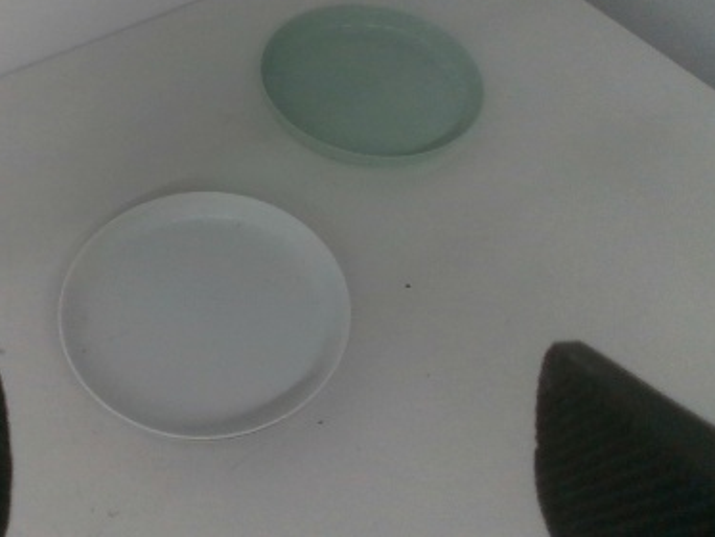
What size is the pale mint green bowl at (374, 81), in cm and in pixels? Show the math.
Physical size ≈ 18.1 cm
Edge pixels: (261, 82), (482, 82)
Size in the image = 482 − 261 = 221 px
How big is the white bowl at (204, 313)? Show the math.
Physical size ≈ 18.9 cm
Edge pixels: (60, 315), (349, 315)
Size in the image = 349 − 60 = 289 px
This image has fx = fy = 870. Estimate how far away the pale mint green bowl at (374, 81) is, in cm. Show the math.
Depth = focal length × physical size / size in the image = 870 × 18.1 / 221 = 71.3 cm
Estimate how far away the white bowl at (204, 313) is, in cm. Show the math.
Depth = focal length × physical size / size in the image = 870 × 18.9 / 289 = 56.9 cm
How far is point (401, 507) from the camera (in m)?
0.50
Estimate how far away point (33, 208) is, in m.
0.62
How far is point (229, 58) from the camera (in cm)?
73.2
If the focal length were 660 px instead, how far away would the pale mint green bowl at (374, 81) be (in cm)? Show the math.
Depth = focal length × physical size / size in the image = 660 × 18.1 / 221 = 54.1 cm
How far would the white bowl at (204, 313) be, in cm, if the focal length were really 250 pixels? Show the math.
Depth = focal length × physical size / size in the image = 250 × 18.9 / 289 = 16.3 cm
